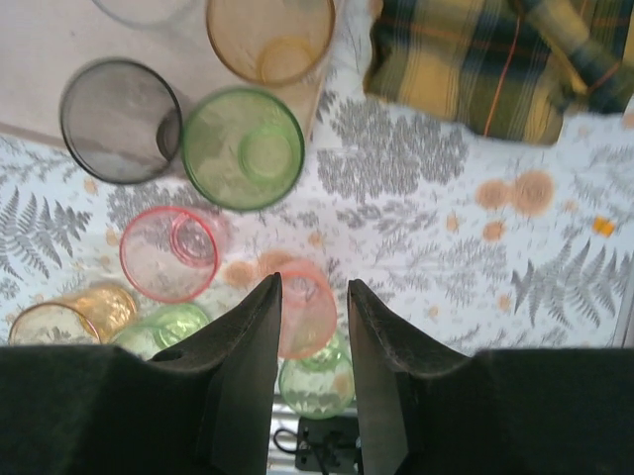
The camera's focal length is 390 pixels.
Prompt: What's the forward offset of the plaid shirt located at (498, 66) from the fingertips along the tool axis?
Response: approximately 0.267 metres

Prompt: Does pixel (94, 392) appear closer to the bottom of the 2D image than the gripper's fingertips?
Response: yes

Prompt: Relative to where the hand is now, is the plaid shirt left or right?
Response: right

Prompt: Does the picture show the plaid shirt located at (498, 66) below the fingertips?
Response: no

